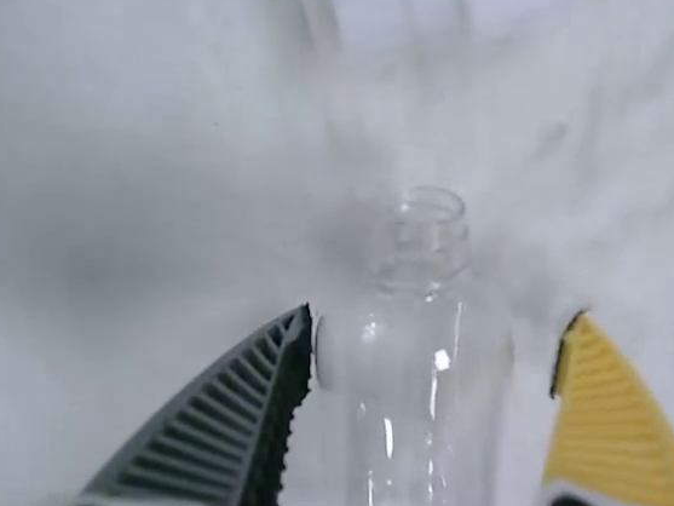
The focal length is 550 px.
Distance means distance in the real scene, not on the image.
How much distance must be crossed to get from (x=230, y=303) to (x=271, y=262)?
0.016 meters

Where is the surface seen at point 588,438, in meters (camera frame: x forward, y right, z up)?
(0.090, 0.042, -0.031)

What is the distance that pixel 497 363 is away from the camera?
139mm

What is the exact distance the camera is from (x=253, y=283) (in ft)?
0.435

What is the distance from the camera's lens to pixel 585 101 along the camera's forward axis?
0.359 feet

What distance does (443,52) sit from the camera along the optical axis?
0.106 m

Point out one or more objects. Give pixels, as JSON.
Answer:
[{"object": "uncapped bottle", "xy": [410, 408]}]

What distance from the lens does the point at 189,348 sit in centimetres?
14.3

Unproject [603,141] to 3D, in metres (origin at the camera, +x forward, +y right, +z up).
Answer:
(0.114, 0.056, 0.024)

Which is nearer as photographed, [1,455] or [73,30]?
[73,30]

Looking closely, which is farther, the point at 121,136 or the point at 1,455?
the point at 1,455

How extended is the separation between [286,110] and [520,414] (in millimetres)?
101

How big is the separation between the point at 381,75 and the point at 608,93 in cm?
4.6

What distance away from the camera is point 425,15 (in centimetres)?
10.2

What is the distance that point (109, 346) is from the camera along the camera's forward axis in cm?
14.3

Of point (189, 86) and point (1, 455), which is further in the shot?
point (1, 455)

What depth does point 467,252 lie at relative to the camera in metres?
0.128

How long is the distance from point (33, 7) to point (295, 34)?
0.162 ft
